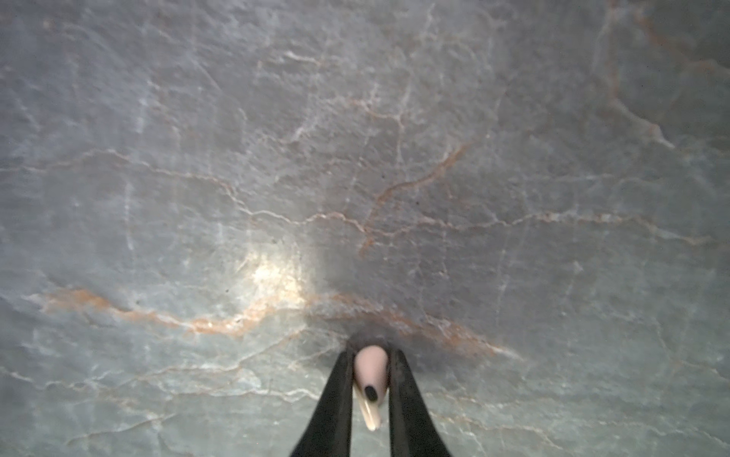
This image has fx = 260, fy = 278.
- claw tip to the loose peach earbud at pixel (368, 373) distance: 0.7 cm
